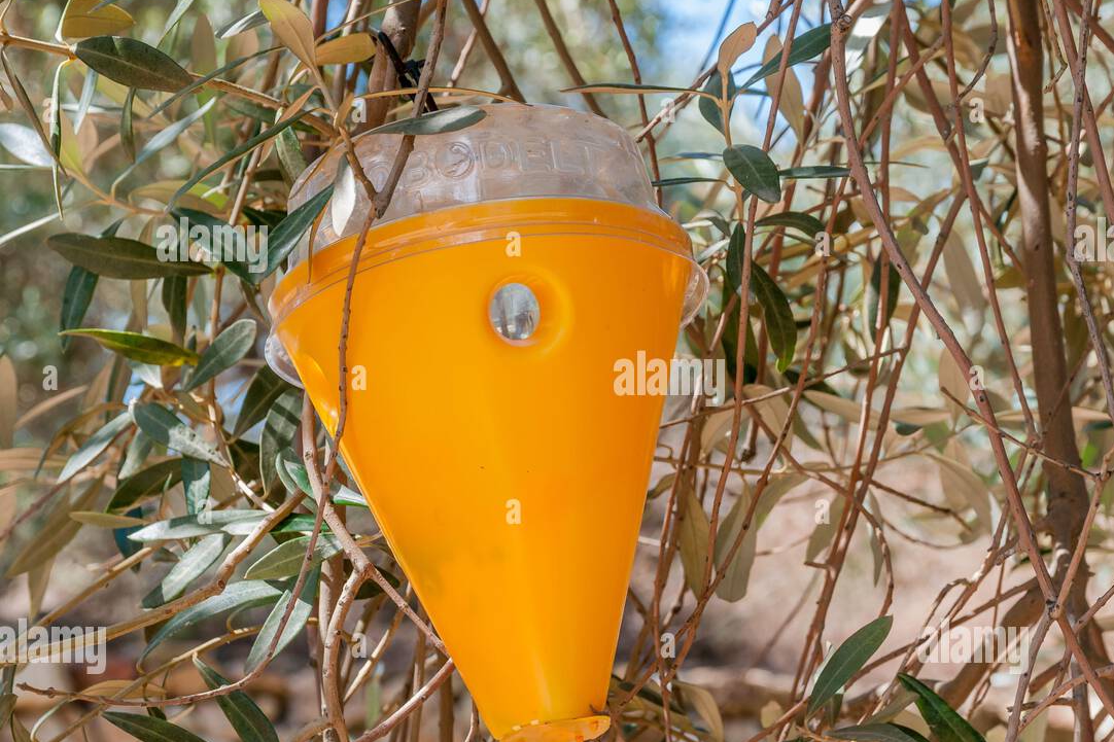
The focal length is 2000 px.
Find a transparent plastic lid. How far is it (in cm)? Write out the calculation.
Location: (478, 178)
Opposite edges: (293, 206), (638, 154)
Size in pixels = √((638 − 293)² + (206 − 154)²) = 349 px
Real size ≈ 10.2 cm
Depth = focal length × real size ÷ size in pixels = 2000 × 10.2 ÷ 349 = 58.5 cm
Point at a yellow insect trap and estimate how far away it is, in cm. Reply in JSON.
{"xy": [500, 387], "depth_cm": 57.4}
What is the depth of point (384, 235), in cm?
57.5
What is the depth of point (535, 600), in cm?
58.4
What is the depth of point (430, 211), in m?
0.576
